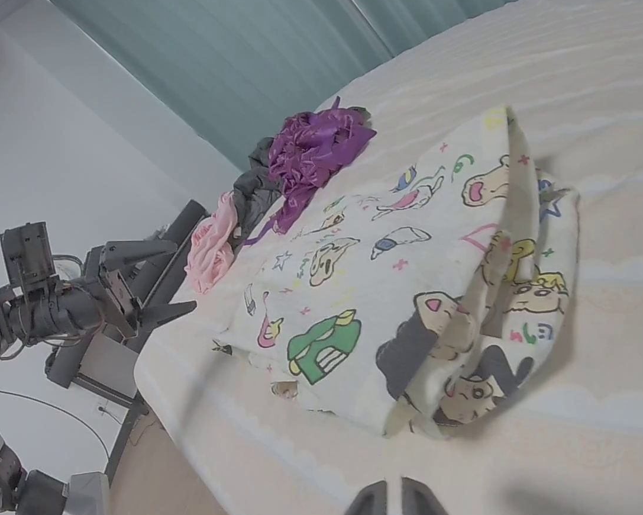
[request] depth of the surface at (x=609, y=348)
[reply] Close to 9.5 centimeters.
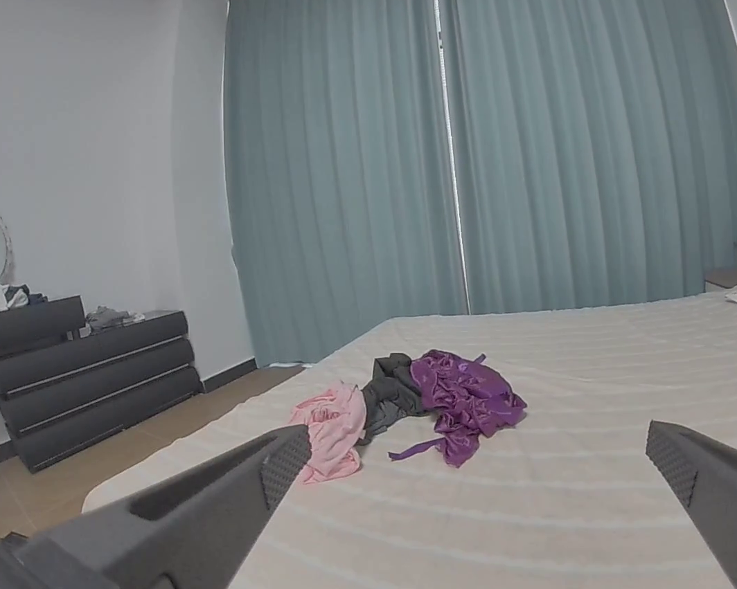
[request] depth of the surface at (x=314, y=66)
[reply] Close to 207.3 centimeters.
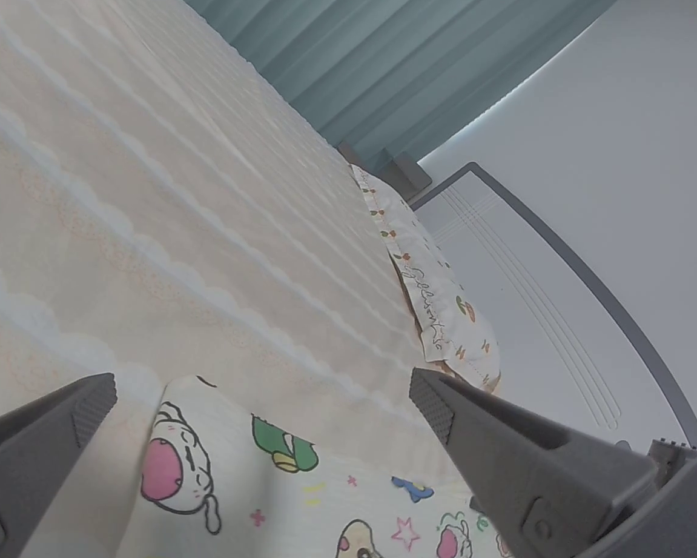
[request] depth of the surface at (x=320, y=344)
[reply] Close to 28.8 centimeters.
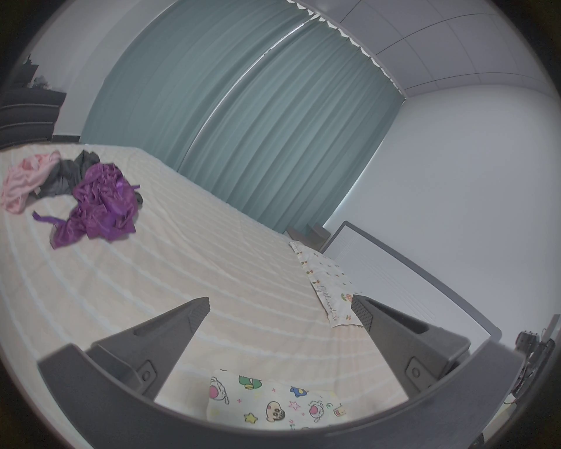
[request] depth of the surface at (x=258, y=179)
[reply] Close to 142.4 centimeters.
